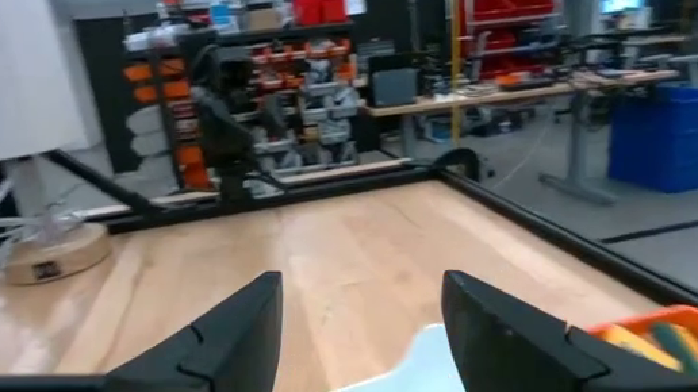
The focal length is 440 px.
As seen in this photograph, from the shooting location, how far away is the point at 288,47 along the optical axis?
7.378 feet

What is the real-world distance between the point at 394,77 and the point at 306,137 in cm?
56.1

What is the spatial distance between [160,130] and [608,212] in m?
2.76

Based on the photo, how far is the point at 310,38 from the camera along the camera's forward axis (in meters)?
2.27

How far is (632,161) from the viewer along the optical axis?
3091 mm

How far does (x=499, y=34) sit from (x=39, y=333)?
5.25 meters

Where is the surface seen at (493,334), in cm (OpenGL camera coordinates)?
(2.6, -2.6, -8.1)

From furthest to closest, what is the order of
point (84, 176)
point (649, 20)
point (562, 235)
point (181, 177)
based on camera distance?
1. point (649, 20)
2. point (181, 177)
3. point (84, 176)
4. point (562, 235)

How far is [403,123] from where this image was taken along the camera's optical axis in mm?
2682

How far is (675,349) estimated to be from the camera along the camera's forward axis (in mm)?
267

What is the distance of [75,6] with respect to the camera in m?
3.40

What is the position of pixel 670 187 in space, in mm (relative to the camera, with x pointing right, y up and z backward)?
(2033, 52, -2904)

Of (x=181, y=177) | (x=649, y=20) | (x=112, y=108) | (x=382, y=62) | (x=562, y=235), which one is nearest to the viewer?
(x=562, y=235)

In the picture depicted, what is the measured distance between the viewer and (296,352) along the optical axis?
0.37m

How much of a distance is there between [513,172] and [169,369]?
376.2 centimetres

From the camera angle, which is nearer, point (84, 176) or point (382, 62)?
point (84, 176)

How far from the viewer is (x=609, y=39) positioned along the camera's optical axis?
14.836 feet

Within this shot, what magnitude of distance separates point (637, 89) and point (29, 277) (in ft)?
11.11

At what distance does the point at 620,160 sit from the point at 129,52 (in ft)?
10.77

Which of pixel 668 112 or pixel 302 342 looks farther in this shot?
pixel 668 112

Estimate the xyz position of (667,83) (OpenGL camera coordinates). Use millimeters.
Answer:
(1981, 702, -2880)

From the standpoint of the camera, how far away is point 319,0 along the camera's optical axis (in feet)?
7.52

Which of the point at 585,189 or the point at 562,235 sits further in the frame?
the point at 585,189
